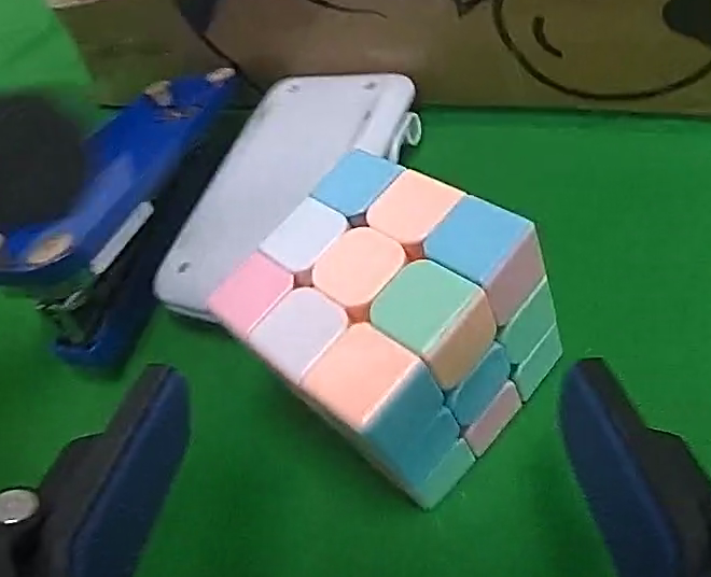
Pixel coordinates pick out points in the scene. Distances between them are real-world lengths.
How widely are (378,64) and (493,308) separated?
0.142 metres

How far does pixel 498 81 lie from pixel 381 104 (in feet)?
0.147

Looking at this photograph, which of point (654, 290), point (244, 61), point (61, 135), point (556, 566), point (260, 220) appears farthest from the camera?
point (244, 61)

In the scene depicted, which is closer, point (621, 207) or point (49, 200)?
point (49, 200)

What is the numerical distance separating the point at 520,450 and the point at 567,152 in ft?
0.365

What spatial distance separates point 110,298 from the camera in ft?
0.781

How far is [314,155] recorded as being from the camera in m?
0.235

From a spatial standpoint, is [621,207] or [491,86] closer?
[621,207]

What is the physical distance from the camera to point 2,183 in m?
0.084

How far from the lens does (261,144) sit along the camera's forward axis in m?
0.250

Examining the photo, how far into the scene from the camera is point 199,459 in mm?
209

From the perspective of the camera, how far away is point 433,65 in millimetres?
241

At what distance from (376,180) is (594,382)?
82 millimetres

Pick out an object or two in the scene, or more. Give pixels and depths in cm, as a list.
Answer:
- pastel puzzle cube (402,321): 14.2 cm
- cardboard box (586,29): 20.0 cm
- blue stapler (113,212): 22.0 cm

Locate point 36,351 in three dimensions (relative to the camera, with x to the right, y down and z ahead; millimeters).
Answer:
(-138, 31, 265)

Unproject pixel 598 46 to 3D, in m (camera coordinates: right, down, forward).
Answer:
(0.083, -0.080, 0.204)

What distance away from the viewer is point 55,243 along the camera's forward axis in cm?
20.3

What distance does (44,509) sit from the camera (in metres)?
0.081
